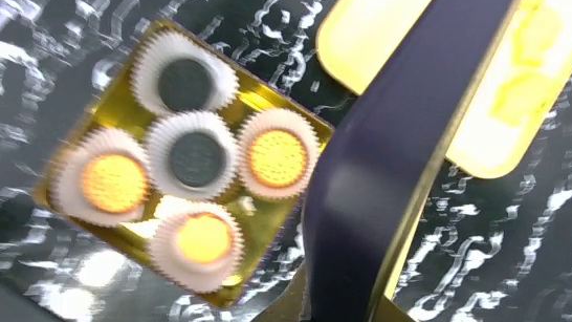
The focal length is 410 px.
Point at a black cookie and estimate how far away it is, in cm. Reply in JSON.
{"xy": [184, 79], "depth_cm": 34.6}
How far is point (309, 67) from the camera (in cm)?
37.8
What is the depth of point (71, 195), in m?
0.323
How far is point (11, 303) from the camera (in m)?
0.339
